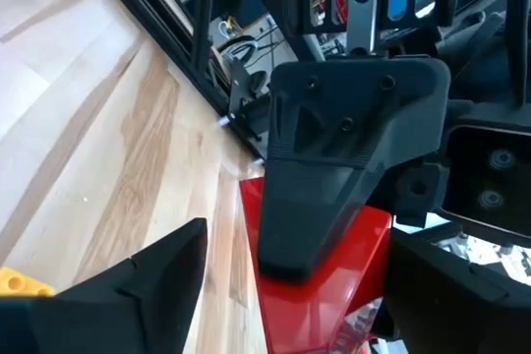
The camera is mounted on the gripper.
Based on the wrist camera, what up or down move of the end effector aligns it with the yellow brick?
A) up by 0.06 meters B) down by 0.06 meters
B) down by 0.06 meters
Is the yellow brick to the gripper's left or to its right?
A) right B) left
B) left
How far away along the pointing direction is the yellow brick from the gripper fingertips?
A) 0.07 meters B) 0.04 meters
B) 0.04 meters
